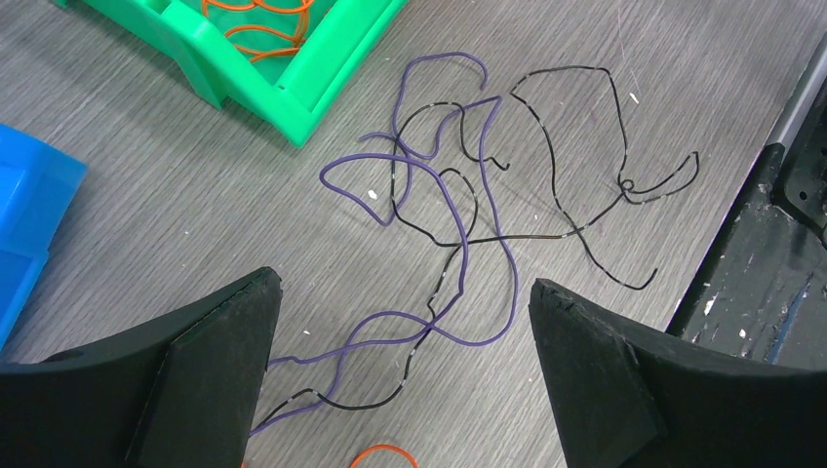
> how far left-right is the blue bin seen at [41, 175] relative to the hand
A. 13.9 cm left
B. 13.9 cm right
A
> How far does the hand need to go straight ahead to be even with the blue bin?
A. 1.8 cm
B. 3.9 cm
B
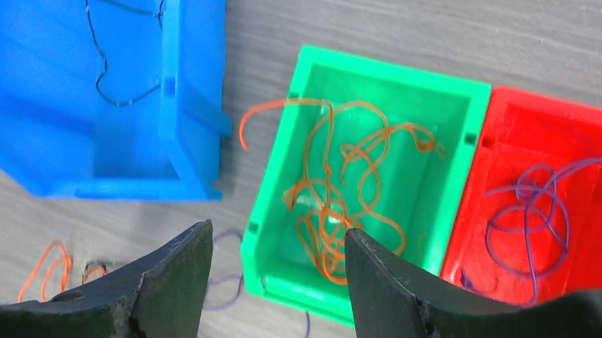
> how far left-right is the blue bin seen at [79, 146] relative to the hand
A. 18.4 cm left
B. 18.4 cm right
A
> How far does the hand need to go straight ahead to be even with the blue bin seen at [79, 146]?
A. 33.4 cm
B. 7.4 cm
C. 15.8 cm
C
